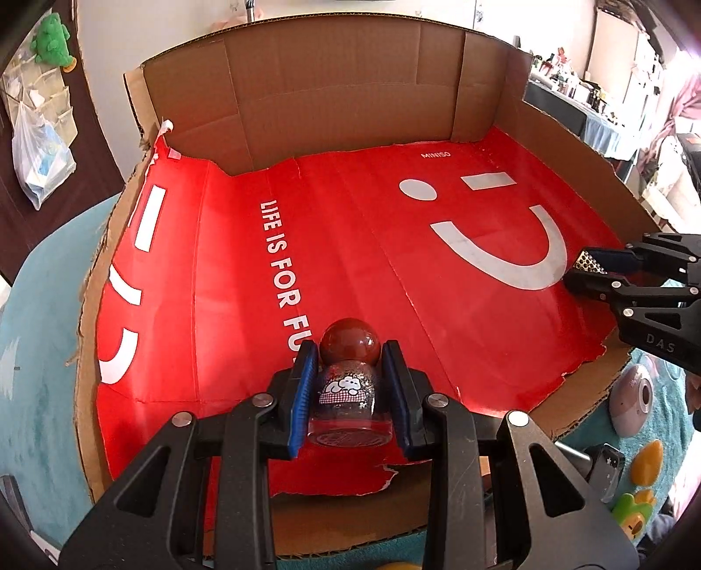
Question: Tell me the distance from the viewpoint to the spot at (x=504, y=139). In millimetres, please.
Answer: 245

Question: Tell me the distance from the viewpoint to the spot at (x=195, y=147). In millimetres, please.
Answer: 184

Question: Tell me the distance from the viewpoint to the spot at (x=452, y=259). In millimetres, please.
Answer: 162

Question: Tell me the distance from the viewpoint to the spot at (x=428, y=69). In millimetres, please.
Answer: 188

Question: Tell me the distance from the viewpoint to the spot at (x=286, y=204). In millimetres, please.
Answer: 195

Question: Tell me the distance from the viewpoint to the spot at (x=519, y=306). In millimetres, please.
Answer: 144

